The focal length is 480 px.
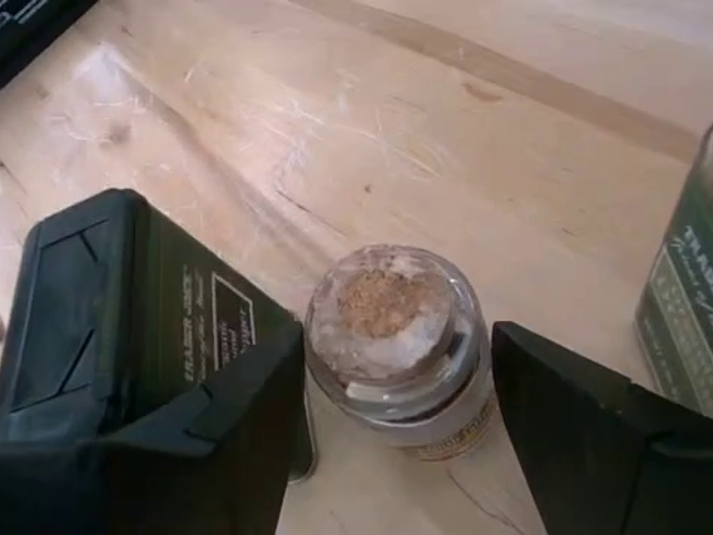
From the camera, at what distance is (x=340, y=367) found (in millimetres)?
95

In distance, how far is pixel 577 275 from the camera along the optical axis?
0.483 feet

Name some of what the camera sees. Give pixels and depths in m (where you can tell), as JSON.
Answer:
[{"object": "tiny clear glass jar", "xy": [395, 349]}, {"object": "table", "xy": [508, 134], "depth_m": 0.179}]

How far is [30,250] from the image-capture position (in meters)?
0.11

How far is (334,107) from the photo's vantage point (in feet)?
0.71

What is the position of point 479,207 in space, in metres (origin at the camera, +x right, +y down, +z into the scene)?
(0.043, -0.021, 0.169)

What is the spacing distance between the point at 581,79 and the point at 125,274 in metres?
0.17

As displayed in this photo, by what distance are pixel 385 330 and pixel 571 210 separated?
9.5 cm

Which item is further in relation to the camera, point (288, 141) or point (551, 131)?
point (288, 141)

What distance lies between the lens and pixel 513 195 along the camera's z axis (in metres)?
0.17

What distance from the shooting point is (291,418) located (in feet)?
0.29

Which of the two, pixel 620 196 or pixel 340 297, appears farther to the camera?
pixel 620 196

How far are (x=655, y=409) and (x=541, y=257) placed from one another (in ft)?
0.30

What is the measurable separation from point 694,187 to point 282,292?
13.5 cm

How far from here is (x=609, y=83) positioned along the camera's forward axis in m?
0.17

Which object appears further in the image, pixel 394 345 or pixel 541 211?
pixel 541 211

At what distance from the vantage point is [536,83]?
18.5 cm

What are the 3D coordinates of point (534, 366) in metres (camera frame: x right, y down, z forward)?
(0.032, 0.018, 0.085)
